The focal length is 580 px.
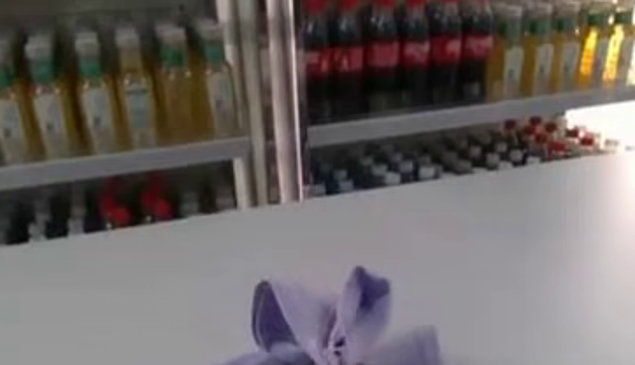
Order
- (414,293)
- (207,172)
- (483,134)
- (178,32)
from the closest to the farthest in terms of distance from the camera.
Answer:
(414,293) → (178,32) → (207,172) → (483,134)

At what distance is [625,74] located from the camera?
53.03 inches

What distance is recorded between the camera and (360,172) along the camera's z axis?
1311 millimetres

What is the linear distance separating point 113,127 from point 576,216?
0.77 m

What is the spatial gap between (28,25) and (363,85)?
0.67m

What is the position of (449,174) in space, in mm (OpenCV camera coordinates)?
(289, -15, 1286)

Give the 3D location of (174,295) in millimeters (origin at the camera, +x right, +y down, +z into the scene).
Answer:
(-106, 84, 422)

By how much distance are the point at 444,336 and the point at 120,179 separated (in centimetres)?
97.7

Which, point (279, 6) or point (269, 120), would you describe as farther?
point (269, 120)

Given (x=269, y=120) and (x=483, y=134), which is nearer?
(x=269, y=120)

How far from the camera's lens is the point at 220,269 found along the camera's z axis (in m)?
0.46

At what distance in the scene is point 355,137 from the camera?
115.6 centimetres

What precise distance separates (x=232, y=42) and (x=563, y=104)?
0.73 meters

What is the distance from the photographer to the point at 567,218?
533mm

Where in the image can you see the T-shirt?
(327,322)

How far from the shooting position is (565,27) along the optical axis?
1.26 m

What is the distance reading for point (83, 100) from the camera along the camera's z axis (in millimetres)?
990

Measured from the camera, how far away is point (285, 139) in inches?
39.47
